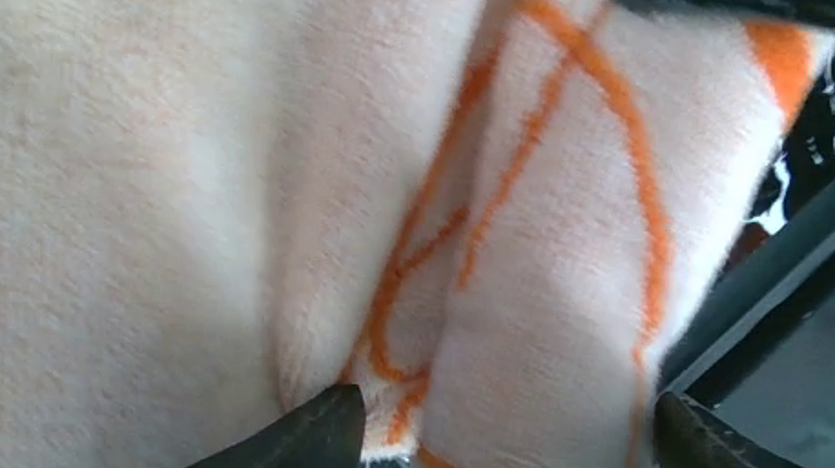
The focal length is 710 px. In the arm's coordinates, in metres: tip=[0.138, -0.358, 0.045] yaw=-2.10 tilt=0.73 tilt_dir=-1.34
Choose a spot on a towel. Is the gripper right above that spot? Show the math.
Towel: pixel (279, 137)
Spot straight below the gripper: (505, 410)
Offset right in the picture ≈ -0.037 m
Offset up in the picture ≈ 0.057 m
Picture right, in the arm's axes = (cos(yaw), sin(yaw)) = (cos(-2.10), sin(-2.10)) = (-0.505, -0.863)
Picture up, in the arm's axes = (-sin(yaw), cos(yaw)) = (0.863, -0.505)
Move = offset right × picture right + offset up × picture up = -0.037 × (-0.505, -0.863) + 0.057 × (0.863, -0.505) = (0.068, 0.003) m
Goal = tip + move = (0.138, -0.358) + (0.068, 0.003) = (0.206, -0.355) m
Distance to move = √(0.068² + 0.003²) = 0.068 m
Lined up (within 0.02 m)? 0.068 ≥ 0.02, so no
